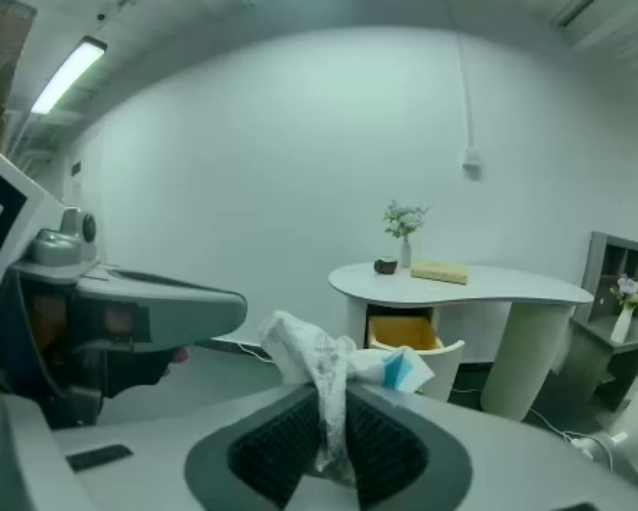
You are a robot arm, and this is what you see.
From the camera, how far is the crumpled white paper wad at (317,351)? (in cm)
10.5
Depth reading at the surface at (450,349)? (in cm)
45.2
Range to the surface at (485,223)? (in cm)
103.8
How far off is the surface at (482,371) from whoever took this picture? (in cm)
114.4
Give the depth of the surface at (165,167) relative to the camera. (in cm)
139.9
The surface at (368,300) further away than the surface at (154,378)? True or false?
true
What distance separates the surface at (314,252) from the camera? (in cm)
128.9
Between the crumpled white paper wad at (317,351) and the surface at (314,252), how far is it? (in cm)
118.6
